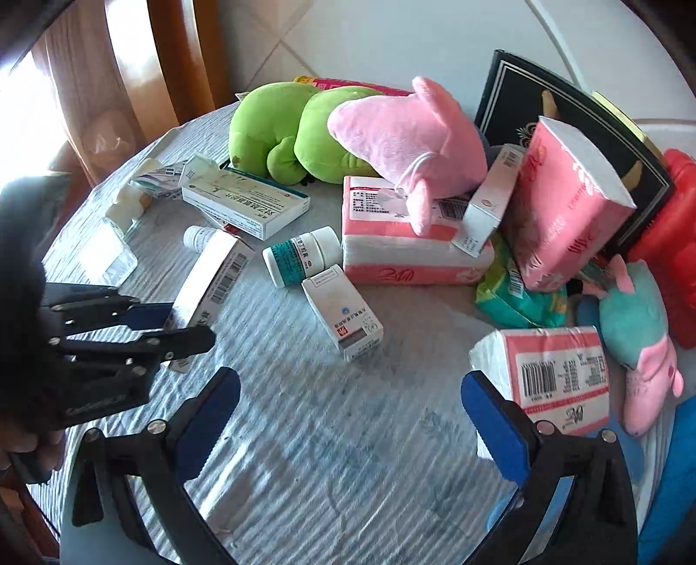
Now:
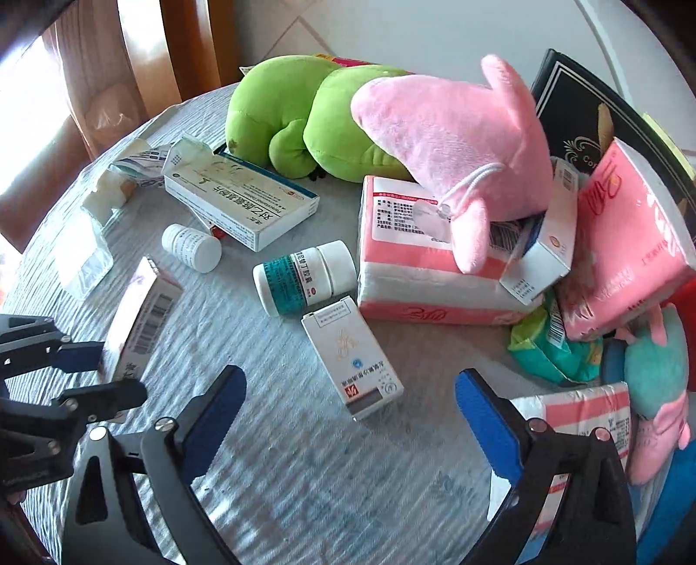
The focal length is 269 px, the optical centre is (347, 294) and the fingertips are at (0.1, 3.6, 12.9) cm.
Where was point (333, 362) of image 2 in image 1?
[326, 311]
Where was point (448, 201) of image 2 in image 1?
[402, 185]
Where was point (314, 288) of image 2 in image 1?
[310, 261]
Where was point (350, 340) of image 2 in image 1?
[339, 294]
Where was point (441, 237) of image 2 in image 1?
[400, 213]
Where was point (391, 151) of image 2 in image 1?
[358, 154]
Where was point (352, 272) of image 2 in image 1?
[338, 248]
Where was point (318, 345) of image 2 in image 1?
[315, 300]
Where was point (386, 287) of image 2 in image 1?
[363, 253]
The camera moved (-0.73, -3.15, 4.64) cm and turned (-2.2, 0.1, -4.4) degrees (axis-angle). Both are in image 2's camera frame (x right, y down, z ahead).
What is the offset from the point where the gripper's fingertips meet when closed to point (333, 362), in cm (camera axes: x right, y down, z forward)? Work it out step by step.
In image 1: (326, 311)
Lens distortion: small
Corrected for the turn = (326, 311) rotated by (2.2, -0.1, 4.4) degrees = (325, 299)
Shift in y = 299 − 362 = -63 px
Pixels from centre = 299 − 294 = 5 px
Depth = (focal length × move down − pixels from centre × move ahead) ÷ shift = (269 × (-3.15) − 5 × 4.64) ÷ (-63) = (-847.35 − 23.2) ÷ (-63) = -870.55 ÷ (-63) = 13.8 cm
Right of the camera = (x − centre x) × depth ÷ focal length = (333 − 347) × 13.8 ÷ 269 = -0.7 cm
Down from the camera = (y − centre y) × depth ÷ focal length = (362 − 294) × 13.8 ÷ 269 = 3.5 cm
Offset = (right, down, depth) − fingertips = (-0.7, 3.5, 13.8) − (0.1, 3.6, 12.9) = (-0.8, -0.1, 0.9) cm
Between the fingers? maybe
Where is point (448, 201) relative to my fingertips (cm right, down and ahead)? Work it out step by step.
In image 1: (402, 185)
Lens distortion: too large to triangulate
Depth ≈ 11.8 cm
Right of the camera ≈ 4.9 cm
Down from the camera ≈ -4.5 cm
Offset = (right, down, depth) − fingertips = (4.9, -4.5, 11.8) − (0.1, 3.6, 12.9) = (4.8, -8.1, -1.1) cm
Between the fingers? no
